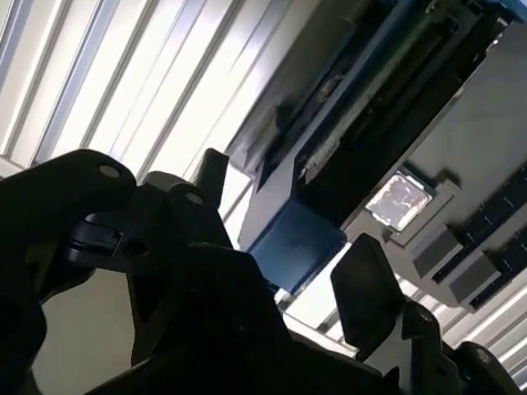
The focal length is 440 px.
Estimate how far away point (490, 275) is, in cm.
28.3
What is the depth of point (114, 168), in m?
0.103
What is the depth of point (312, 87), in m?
0.243
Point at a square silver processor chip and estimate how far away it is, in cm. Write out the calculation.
Position in the image: (401, 199)
Edges: (379, 221), (419, 181)
Size in the image = √((419 − 379)² + (221 − 181)²) = 57 px
True size ≈ 3.4 cm
Depth = focal length × true size / size in the image = 440 × 3.4 / 57 = 26.2 cm
